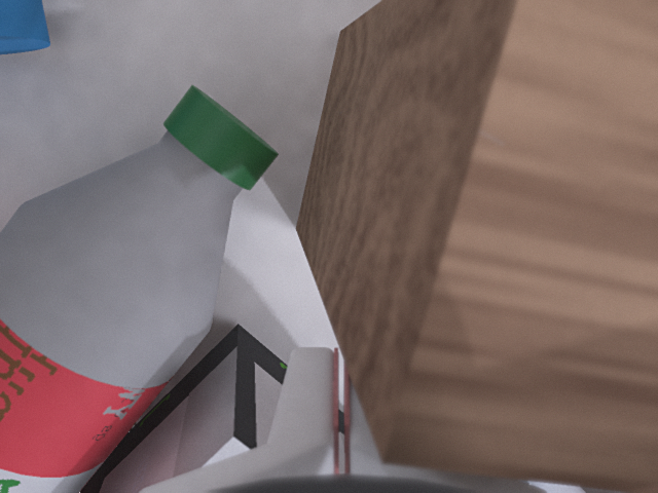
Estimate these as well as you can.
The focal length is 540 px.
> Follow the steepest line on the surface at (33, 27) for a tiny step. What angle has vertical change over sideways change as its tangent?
80 deg
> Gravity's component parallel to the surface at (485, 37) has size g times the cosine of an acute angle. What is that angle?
0 deg
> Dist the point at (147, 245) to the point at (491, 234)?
4 inches
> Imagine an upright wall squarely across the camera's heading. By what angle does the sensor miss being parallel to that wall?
73 deg
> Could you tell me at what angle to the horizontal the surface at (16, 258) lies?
43 deg
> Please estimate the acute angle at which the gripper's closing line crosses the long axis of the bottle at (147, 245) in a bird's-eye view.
50 deg
